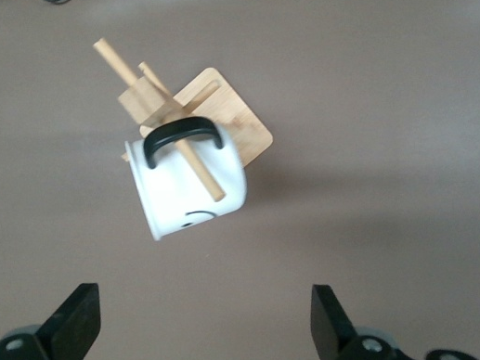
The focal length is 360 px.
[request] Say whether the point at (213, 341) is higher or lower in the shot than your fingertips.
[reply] Lower.
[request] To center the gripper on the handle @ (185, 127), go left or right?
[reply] Left.
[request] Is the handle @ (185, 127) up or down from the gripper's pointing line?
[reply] Up.
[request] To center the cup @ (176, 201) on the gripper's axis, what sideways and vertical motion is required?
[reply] Left 33 mm, up 22 mm.
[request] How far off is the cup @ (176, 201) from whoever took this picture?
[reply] About 301 mm.
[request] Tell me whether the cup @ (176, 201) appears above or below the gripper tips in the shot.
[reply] Above.
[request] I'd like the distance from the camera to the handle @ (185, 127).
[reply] About 269 mm.
